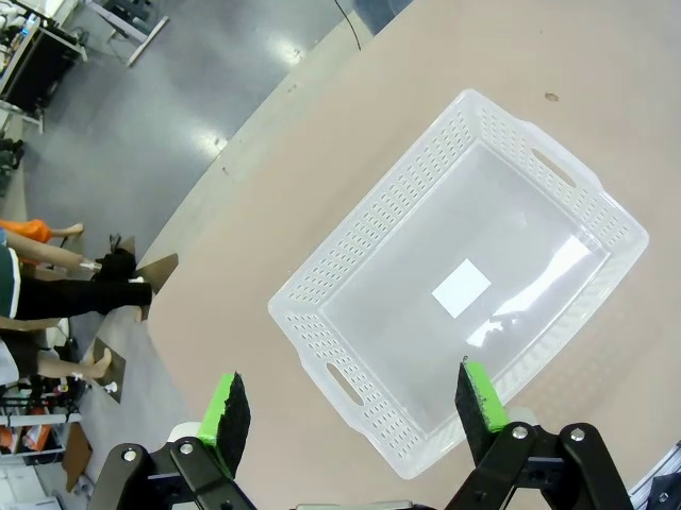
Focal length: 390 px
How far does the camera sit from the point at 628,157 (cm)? 30.8
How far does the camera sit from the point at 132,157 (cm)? 203.6
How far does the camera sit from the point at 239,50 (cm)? 180.1
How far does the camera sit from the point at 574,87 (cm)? 34.0
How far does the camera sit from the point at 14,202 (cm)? 301.4
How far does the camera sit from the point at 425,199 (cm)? 39.7
